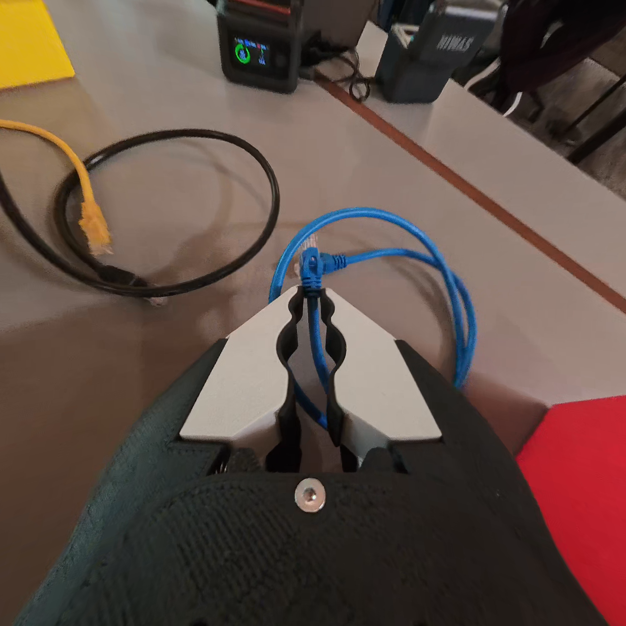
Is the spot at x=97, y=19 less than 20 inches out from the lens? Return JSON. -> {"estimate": true}
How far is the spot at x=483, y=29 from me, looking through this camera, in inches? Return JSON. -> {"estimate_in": 9.7}
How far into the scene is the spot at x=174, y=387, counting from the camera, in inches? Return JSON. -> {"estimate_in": 3.0}
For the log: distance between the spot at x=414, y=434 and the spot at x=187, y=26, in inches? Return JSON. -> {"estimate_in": 17.4}
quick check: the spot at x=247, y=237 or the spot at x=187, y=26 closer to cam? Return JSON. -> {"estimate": "spot at x=247, y=237"}
